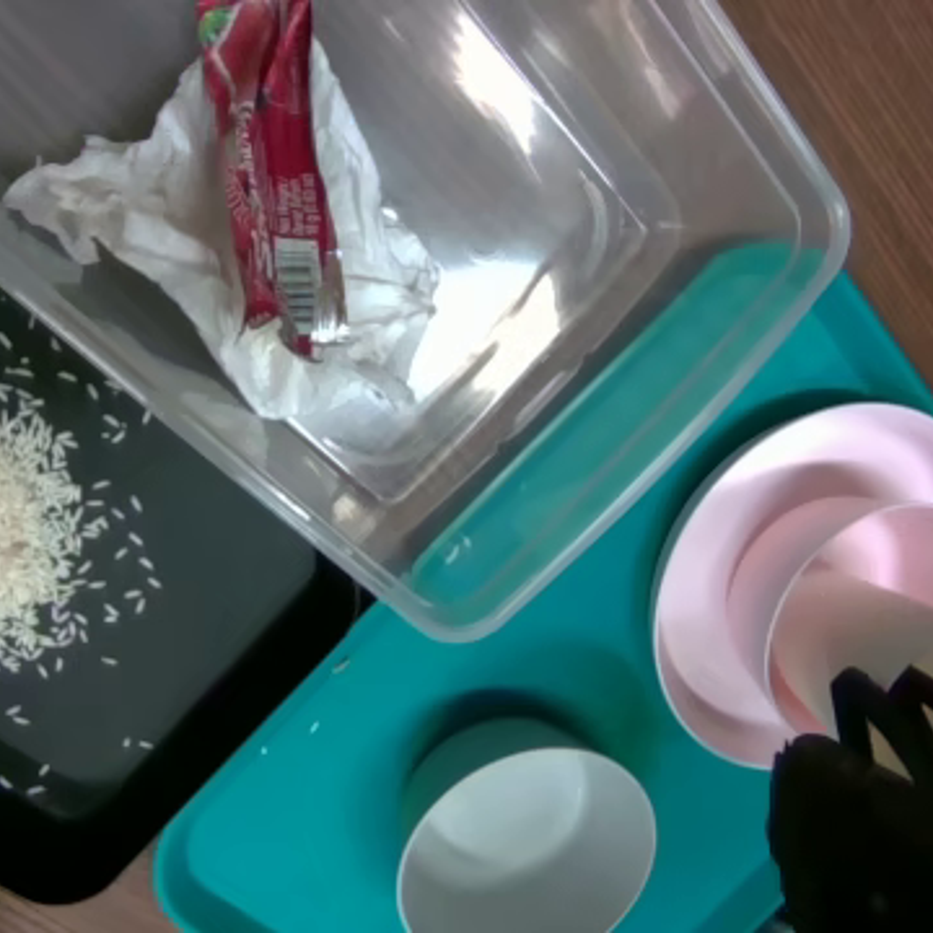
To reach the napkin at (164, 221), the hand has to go left.
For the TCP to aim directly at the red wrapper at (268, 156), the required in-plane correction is 0.034 m left and 0.043 m up.
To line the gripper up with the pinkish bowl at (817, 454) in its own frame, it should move 0.203 m right and 0.091 m down.
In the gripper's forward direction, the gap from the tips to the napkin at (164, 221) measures 0.191 m.
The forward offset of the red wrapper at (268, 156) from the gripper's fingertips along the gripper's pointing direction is 0.218 m.
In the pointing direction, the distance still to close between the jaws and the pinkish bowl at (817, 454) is 0.277 m.
